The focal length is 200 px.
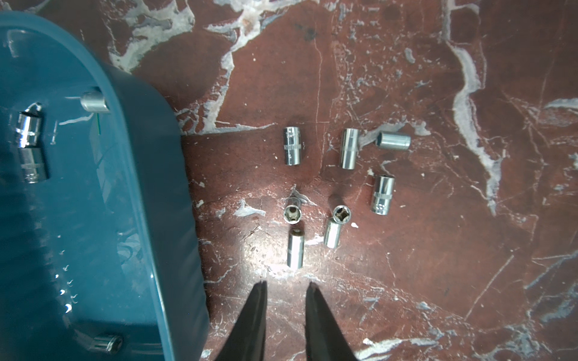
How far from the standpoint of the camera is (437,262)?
0.159 m

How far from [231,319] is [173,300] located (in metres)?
0.089

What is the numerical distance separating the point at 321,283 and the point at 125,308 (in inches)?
7.15

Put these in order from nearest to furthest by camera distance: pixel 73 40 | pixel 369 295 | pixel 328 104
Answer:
pixel 73 40 < pixel 328 104 < pixel 369 295

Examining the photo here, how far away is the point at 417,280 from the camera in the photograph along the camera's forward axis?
0.535ft

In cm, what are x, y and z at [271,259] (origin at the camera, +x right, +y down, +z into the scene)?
(-1.1, 6.4, 17.0)

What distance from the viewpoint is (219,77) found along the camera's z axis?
0.148 metres

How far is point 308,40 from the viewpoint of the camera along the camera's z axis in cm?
13.9

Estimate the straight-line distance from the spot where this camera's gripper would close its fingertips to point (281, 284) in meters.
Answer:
0.086

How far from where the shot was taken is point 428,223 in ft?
0.506

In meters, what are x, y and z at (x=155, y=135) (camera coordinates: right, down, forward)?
(-0.073, -0.022, 0.114)

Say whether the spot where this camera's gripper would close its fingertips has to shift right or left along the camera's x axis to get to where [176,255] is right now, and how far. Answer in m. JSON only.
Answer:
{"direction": "left", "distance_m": 0.067}

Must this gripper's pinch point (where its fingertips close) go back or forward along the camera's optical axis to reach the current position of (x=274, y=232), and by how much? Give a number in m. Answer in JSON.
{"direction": "forward", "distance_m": 0.071}

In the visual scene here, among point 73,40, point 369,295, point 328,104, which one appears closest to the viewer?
point 73,40

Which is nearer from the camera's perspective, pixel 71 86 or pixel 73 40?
pixel 73 40

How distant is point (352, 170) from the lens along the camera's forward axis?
0.152 meters

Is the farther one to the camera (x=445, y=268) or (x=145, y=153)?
(x=445, y=268)

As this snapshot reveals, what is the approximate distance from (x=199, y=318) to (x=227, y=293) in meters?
0.030

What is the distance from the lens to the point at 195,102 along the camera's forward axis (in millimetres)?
153

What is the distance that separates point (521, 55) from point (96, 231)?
0.341 meters

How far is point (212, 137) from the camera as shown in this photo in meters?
0.156

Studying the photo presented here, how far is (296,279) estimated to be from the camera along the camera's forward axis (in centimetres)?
17.2

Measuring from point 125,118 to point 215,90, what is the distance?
0.237ft

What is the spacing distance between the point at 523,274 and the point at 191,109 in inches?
11.01

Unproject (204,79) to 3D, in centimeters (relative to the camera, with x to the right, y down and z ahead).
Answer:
(-5.8, -6.7, 14.9)

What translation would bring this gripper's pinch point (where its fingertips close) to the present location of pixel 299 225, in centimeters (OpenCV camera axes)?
(1.1, -1.5, 6.8)

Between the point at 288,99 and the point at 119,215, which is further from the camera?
the point at 119,215
